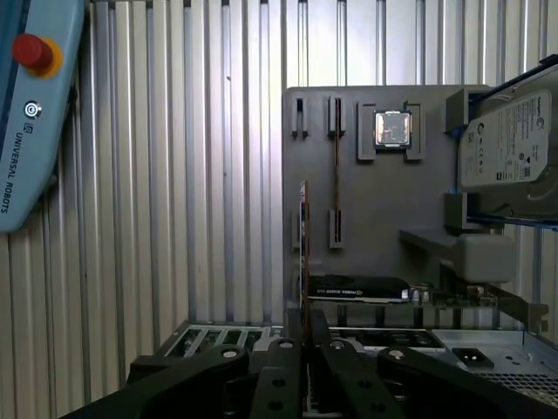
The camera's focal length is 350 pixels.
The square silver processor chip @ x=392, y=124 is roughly 35 mm across.
